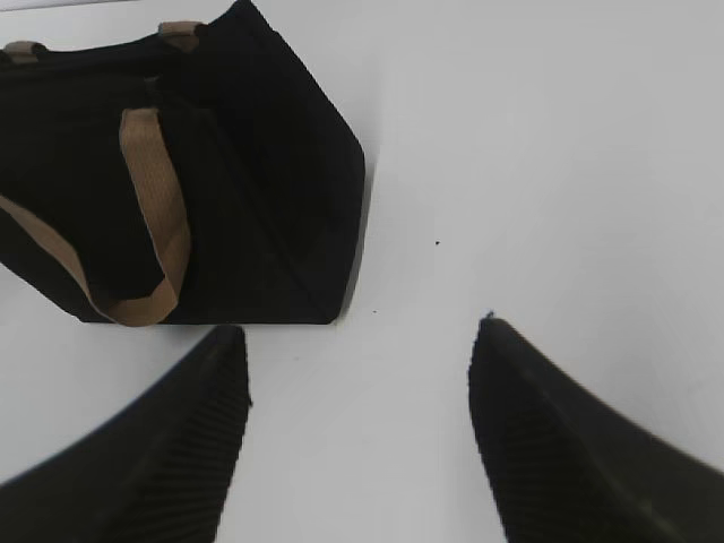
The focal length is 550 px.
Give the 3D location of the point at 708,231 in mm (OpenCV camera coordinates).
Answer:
(238, -14, 388)

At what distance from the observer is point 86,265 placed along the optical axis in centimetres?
40.5

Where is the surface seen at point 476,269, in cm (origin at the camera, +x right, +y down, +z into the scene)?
(8.6, 1.4, 42.5)

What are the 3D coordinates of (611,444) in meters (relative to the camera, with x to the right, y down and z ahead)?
(0.033, 0.026, 0.075)

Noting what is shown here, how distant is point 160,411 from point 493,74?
1.591 ft

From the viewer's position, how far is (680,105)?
1.438 feet

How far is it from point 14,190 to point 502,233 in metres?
0.34

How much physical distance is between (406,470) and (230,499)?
0.13m

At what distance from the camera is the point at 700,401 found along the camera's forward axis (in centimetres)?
34.2

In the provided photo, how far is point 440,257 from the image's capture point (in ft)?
1.44

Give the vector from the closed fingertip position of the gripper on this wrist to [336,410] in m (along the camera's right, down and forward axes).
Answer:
(-0.019, 0.091, 0.287)

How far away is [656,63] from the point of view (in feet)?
1.52

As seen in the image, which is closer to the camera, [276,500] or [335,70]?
[276,500]

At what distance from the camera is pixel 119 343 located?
491 mm

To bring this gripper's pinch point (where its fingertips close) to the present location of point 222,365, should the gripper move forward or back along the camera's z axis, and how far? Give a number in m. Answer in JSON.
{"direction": "back", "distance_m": 0.022}

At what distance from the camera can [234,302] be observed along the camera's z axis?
418 millimetres

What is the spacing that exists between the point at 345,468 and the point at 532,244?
212mm

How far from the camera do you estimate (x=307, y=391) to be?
16.57 inches

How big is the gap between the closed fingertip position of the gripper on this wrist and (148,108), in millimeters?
257

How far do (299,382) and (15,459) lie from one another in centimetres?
25.7

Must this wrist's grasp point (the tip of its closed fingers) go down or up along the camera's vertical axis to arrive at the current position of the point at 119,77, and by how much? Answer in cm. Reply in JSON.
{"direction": "up", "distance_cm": 12.8}

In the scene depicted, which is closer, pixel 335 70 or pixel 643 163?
pixel 643 163

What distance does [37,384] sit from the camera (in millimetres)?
496

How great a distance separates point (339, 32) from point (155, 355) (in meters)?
0.37

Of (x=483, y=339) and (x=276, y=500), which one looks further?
(x=276, y=500)

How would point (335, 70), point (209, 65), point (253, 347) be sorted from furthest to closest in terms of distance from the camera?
point (335, 70)
point (253, 347)
point (209, 65)

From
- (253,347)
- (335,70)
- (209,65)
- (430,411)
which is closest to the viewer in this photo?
(209,65)
